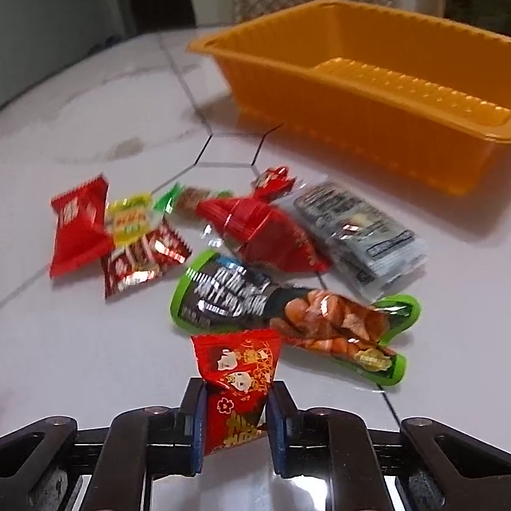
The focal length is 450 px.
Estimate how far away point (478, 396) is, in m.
0.182
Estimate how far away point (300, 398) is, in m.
0.198
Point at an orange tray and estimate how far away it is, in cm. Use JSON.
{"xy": [322, 49], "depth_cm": 43.7}
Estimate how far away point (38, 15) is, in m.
2.099
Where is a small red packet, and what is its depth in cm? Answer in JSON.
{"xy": [238, 362], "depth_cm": 14.0}
